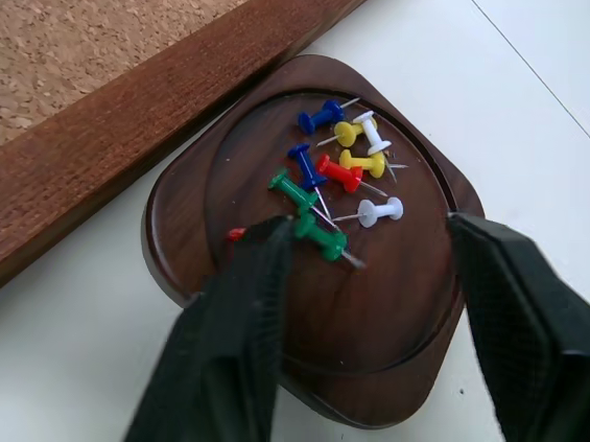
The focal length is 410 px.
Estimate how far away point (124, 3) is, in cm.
11.7
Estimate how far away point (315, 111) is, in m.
0.154
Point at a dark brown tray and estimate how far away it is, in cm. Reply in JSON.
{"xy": [370, 331], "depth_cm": 13.6}
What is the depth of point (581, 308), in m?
0.064
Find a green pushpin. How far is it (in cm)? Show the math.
Location: (332, 242)
Edges: (323, 257), (339, 231)
Size in the image = √((339 - 323)² + (257 - 231)²) = 31 px
True size ≈ 1.1 cm
Depth = focal length · true size / size in the image = 410 · 1.1 / 31 = 14.5 cm
